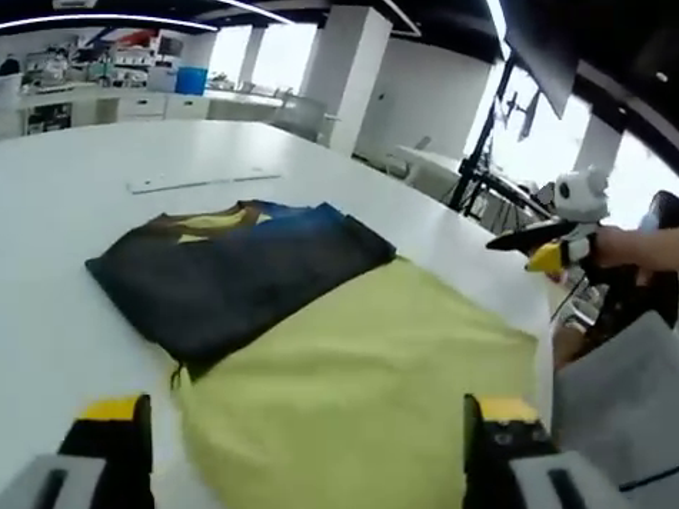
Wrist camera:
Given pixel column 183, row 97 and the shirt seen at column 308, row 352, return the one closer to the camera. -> Pretty sure it's the shirt seen at column 308, row 352.
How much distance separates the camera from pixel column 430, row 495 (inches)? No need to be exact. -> The depth is 6 inches.
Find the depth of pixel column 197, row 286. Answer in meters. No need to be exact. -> Depth: 0.23 meters.
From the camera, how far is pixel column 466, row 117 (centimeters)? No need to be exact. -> Estimated at 433 centimeters.
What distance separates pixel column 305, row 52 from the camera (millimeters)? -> I'd say 4953 millimeters.
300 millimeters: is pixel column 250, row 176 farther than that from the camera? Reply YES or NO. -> YES
